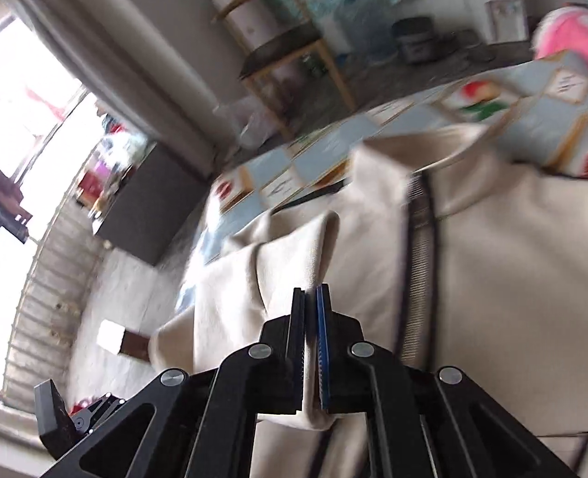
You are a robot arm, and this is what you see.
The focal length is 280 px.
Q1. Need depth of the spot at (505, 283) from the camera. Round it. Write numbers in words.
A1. Nineteen centimetres.

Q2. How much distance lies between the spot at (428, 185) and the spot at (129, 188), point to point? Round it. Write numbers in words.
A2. One hundred thirty-six centimetres.

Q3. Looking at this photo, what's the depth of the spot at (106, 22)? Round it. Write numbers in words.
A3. Ninety-five centimetres.

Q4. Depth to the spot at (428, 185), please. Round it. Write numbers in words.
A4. Twenty-five centimetres.

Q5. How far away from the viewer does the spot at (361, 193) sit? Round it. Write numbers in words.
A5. Thirty-two centimetres.

